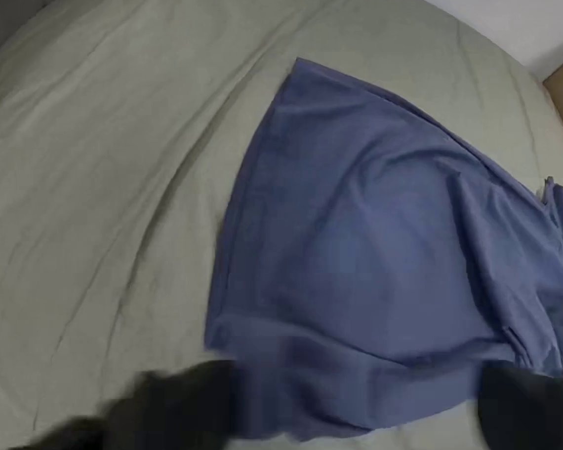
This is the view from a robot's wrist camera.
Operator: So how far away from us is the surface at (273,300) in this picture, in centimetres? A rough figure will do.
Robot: 20 cm
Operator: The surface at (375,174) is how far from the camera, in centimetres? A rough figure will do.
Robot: 26 cm
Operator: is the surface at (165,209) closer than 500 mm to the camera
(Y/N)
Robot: Y
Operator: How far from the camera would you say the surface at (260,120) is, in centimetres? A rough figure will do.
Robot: 27 cm
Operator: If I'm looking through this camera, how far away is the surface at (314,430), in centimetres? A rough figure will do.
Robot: 16 cm
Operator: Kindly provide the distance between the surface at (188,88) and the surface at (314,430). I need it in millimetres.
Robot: 327 mm
